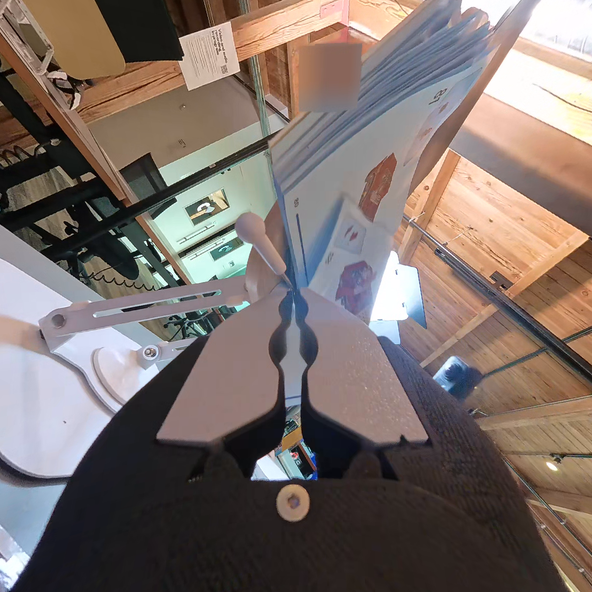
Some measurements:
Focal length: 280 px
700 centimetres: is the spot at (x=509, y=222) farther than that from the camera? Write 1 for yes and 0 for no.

0

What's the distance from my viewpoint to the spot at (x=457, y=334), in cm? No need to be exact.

approximately 364 centimetres

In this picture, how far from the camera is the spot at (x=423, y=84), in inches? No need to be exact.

approximately 5 inches

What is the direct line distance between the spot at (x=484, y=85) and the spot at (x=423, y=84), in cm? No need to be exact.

approximately 65 centimetres

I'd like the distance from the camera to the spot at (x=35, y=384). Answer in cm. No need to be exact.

approximately 16 centimetres

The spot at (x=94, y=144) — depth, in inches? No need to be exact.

approximately 59 inches

